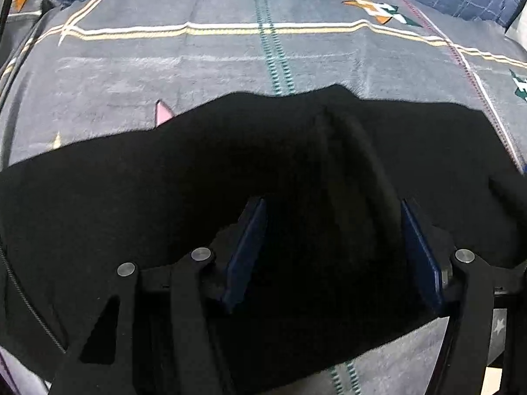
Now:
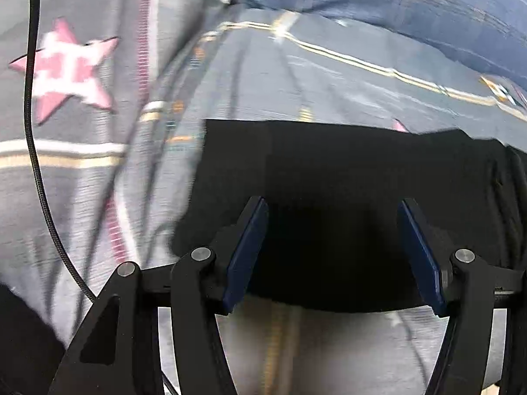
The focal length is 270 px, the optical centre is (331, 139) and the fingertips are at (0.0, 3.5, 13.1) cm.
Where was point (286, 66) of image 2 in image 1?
[53, 76]
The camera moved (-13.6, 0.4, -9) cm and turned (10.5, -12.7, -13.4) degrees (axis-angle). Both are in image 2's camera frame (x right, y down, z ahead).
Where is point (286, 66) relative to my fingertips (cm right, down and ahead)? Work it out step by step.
Same point in image 1: (53, 76)
Lens distortion: too large to triangulate
Estimated depth ≈ 28.3 cm
Right of the camera ≈ -4.8 cm
Down from the camera ≈ -7.9 cm
From the fingertips = (right, down, depth) − fingertips = (-4.8, -7.9, 28.3) − (0.0, 3.5, 13.1) = (-4.8, -11.4, 15.2) cm
If I closed now, would that point be between the fingertips? no
